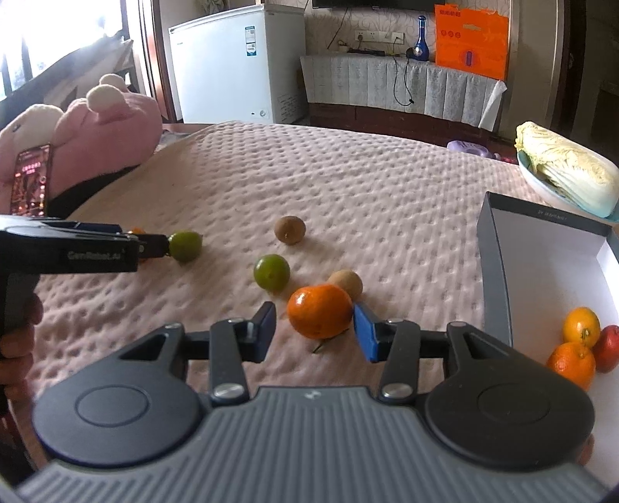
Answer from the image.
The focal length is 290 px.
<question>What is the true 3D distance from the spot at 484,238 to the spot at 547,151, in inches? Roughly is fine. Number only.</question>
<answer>9</answer>
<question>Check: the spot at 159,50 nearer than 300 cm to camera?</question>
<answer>yes</answer>
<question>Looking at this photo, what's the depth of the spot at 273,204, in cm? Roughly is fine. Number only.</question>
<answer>30</answer>
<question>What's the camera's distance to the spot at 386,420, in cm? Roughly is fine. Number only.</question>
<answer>5</answer>
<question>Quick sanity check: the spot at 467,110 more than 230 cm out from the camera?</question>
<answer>no</answer>
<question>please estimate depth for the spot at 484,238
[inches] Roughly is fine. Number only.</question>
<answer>9</answer>
